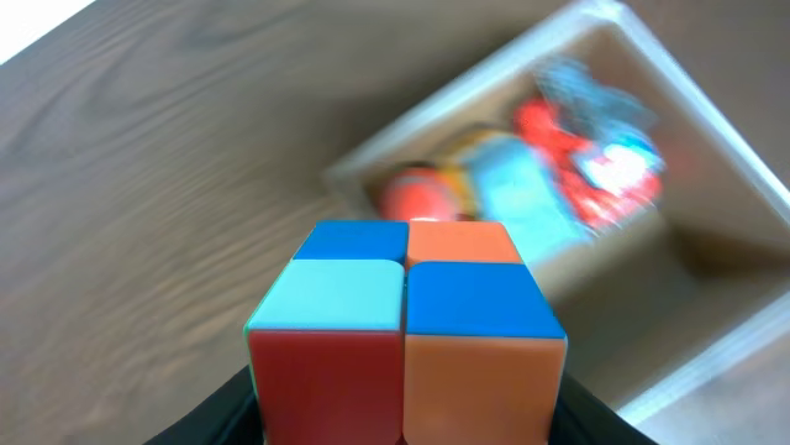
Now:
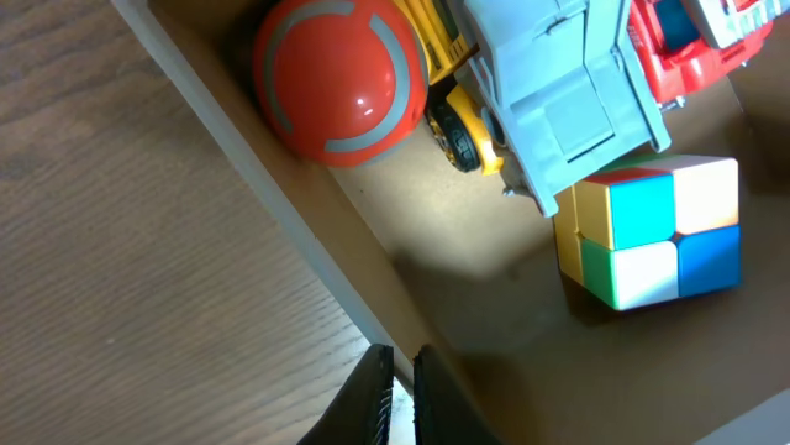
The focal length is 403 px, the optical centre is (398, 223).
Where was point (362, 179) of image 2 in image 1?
hidden
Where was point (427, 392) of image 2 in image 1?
on the gripper
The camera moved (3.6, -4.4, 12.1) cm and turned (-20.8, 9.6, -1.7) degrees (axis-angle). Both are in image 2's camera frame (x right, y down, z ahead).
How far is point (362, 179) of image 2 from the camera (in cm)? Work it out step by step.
Same point in image 1: hidden, so can't triangulate
Depth by eye ~ 18.1 cm
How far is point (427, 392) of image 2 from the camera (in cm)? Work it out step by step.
Same point in image 1: it moves with the camera, so can't triangulate
Depth by eye ~ 6.8 cm
